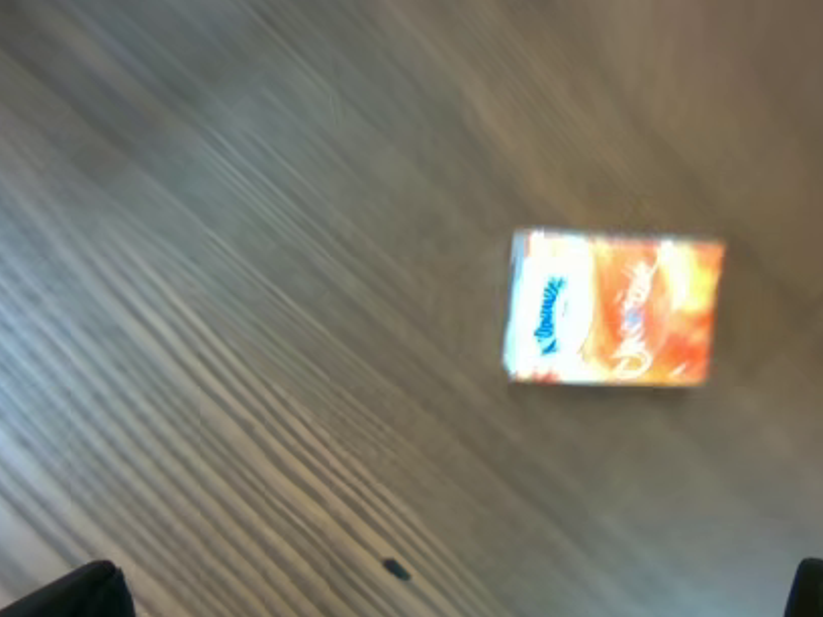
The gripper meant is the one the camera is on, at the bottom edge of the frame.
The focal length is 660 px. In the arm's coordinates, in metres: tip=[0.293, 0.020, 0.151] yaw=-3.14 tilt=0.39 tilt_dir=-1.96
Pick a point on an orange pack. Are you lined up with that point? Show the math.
Orange pack: pixel (613, 292)
Spot straight below the gripper: (394, 408)
Gap right in the image ≈ 0.075 m
Gap up in the image ≈ 0.046 m
Image right, in the arm's axes = (cos(yaw), sin(yaw)) = (cos(-3.14), sin(-3.14)) = (-1.000, -0.002)
Image up, in the arm's axes = (-sin(yaw), cos(yaw)) = (0.002, -1.000)
Move = gap right × image right + gap up × image up = 0.075 × (-1.000, -0.002) + 0.046 × (0.002, -1.000) = (-0.075, -0.046) m
Goal = tip + move = (0.293, 0.020) + (-0.075, -0.046) = (0.218, -0.026) m
Distance to move = √((-0.075)² + (-0.046)²) = 0.088 m
Lined up (within 0.02 m)? 0.088 ≥ 0.02, so no
